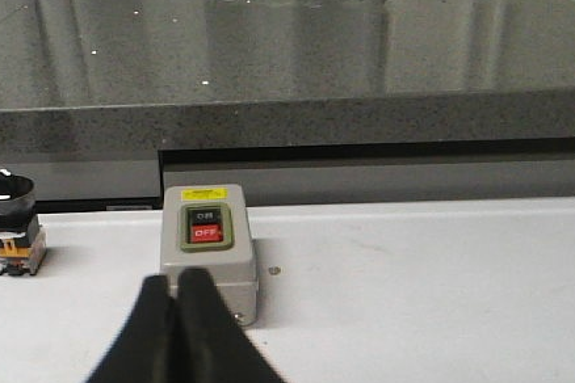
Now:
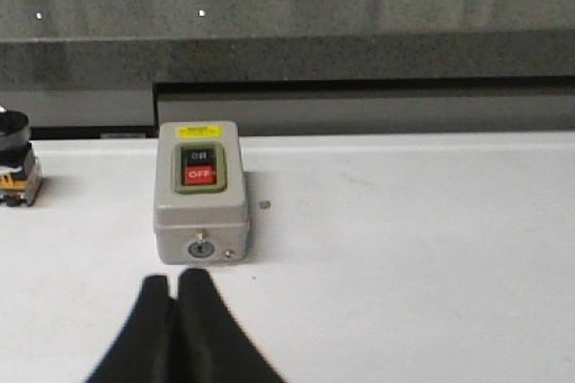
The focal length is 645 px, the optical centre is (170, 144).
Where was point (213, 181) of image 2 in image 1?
[219, 239]
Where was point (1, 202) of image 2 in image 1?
[4, 272]
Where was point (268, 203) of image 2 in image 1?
[278, 269]
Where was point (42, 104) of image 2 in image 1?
[48, 176]
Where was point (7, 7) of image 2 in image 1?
[16, 82]
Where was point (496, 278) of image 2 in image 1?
[520, 339]
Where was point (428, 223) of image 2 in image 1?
[444, 286]
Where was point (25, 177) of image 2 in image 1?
[29, 245]
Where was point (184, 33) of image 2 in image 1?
[188, 100]
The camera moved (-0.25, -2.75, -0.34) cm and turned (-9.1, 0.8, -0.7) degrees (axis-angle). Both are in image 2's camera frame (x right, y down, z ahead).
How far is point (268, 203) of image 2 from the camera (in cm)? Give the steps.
In image 1: (278, 269)
Lens distortion: small
Without the rotation = (278, 269) rotated by (9.1, -0.8, 0.7) degrees = (266, 166)
Disparity in y = 166 - 203 = -37 px
Pixels from centre = 166 - 144 = 22 px
Depth = (focal length * move down - pixels from centre * move ahead) / disparity = (645 * (-2.75) - 22 * (-0.34)) / (-37) = (-1773.75 - (-7.48)) / (-37) = -1766.27 / (-37) = 47.7 cm
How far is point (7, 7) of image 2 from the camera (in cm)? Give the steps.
In image 1: (16, 82)
Lens distortion: small
Without the rotation = (16, 82) rotated by (9.1, -0.8, 0.7) degrees = (3, -26)
Disparity in y = -26 - 7 = -33 px
Pixels from centre = -26 - 144 = -170 px
Depth = (focal length * move down - pixels from centre * move ahead) / disparity = (645 * (-2.75) - (-170) * (-0.34)) / (-33) = (-1773.75 - 57.8) / (-33) = -1831.55 / (-33) = 55.5 cm
